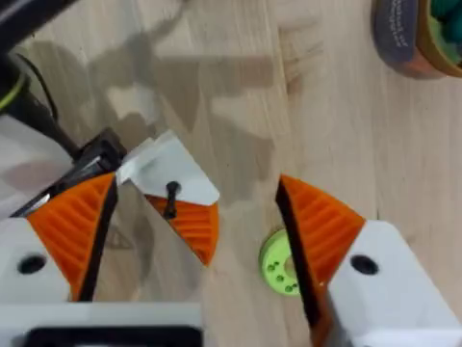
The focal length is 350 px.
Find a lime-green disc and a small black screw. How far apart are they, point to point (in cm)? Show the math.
Lime-green disc: pixel (275, 252), depth: about 41.6 cm
Small black screw: pixel (172, 187), depth: about 22.7 cm
Gap in the image plane: about 14.2 cm
Depth gap = 41.6 - 22.7 = 18.9 cm
Straight-line distance = sqrt(gap in the image plane^2 + depth gap^2) = sqrt(14.2^2 + 18.9^2) = 23.6 cm
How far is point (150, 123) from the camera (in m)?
0.387
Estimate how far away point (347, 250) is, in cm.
12.3
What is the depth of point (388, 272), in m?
0.112
